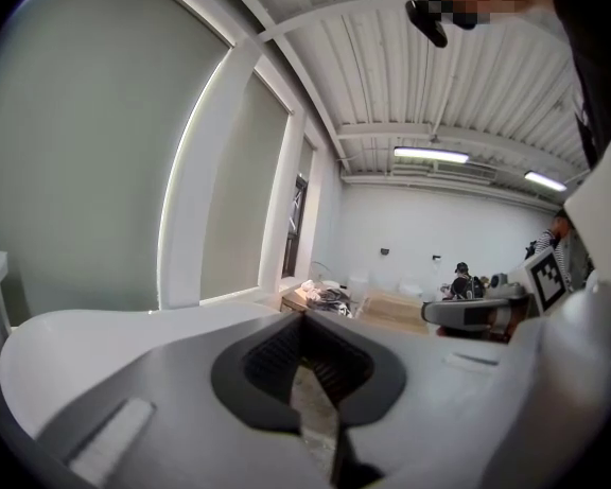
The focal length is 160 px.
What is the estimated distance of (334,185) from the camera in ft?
9.446

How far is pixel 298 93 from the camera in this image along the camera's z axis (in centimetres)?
134.3

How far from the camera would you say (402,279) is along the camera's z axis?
9.415ft

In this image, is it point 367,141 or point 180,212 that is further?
point 367,141

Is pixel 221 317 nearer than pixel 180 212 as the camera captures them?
No

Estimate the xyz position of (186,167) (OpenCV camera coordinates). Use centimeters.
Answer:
(-65.1, -41.9, 68.2)

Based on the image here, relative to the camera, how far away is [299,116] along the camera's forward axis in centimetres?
153.9

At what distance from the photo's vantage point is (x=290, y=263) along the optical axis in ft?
7.870

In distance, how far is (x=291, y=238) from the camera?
2.346m

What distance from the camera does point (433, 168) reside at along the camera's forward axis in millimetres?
2345

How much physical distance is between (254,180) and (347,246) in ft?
8.650

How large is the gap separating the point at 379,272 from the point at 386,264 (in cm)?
22.0

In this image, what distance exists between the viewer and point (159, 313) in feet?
1.990

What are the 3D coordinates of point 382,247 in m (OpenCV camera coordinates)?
(1.622, 0.078, 3.196)

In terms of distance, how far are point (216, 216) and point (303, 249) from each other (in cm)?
143.6

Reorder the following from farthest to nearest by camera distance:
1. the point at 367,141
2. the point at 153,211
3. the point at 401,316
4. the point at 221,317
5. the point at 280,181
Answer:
the point at 367,141, the point at 280,181, the point at 401,316, the point at 221,317, the point at 153,211

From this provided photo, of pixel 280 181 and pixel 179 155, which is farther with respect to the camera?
pixel 280 181

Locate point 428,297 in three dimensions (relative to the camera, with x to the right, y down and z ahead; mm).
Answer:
(2499, 1107, 2754)

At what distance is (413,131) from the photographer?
1.618 meters

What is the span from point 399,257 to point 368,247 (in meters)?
0.672

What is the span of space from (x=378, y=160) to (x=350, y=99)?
161.2cm

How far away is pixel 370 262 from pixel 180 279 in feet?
10.781

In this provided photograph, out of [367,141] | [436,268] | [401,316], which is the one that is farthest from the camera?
[436,268]
